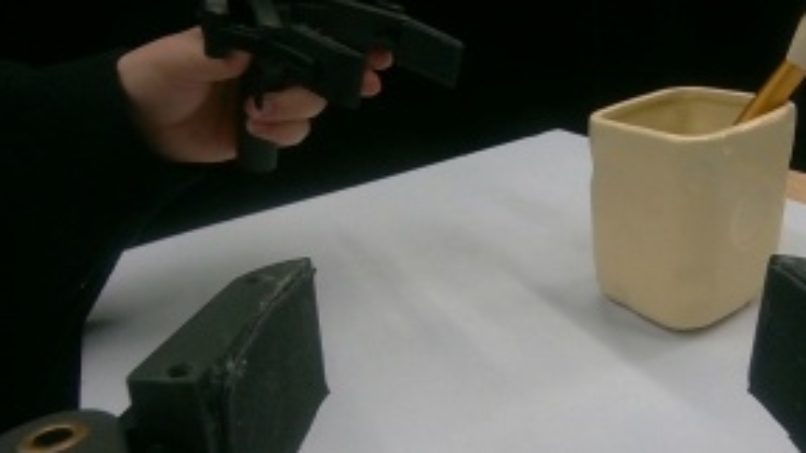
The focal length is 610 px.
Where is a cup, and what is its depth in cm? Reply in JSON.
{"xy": [689, 199], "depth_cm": 28.6}
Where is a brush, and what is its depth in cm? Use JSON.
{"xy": [799, 54], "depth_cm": 29.3}
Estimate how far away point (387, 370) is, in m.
0.337
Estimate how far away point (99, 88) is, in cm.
34.0
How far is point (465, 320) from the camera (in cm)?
37.4
